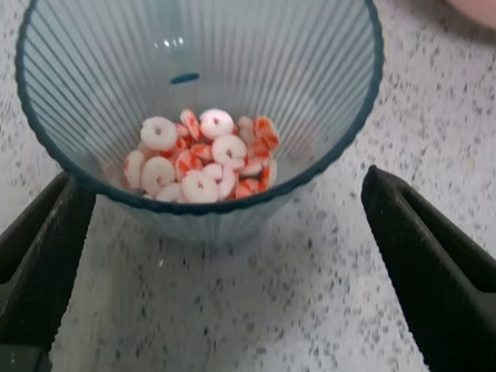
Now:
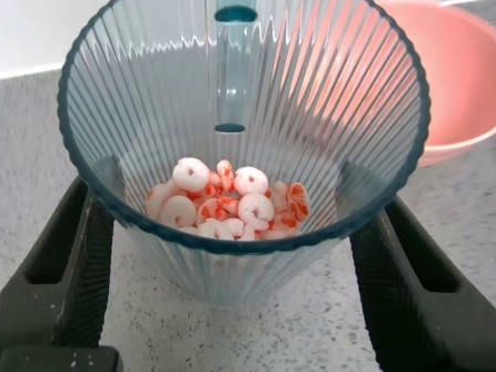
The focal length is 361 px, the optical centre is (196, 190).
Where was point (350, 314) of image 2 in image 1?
hidden
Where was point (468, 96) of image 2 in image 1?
out of view
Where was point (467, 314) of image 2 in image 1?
on the gripper
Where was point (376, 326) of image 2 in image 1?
on the gripper
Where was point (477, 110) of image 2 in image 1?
out of view
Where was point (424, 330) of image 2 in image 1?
on the gripper
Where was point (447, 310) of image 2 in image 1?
on the gripper
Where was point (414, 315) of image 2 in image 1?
on the gripper
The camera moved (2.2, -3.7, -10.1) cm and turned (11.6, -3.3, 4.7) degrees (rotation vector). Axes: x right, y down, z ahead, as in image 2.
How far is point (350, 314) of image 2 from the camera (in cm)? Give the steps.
Same point in image 1: hidden, so can't triangulate
Depth ≈ 25.6 cm
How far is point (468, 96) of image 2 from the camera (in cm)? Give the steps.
Same point in image 1: out of view, so can't triangulate
Depth ≈ 27.4 cm
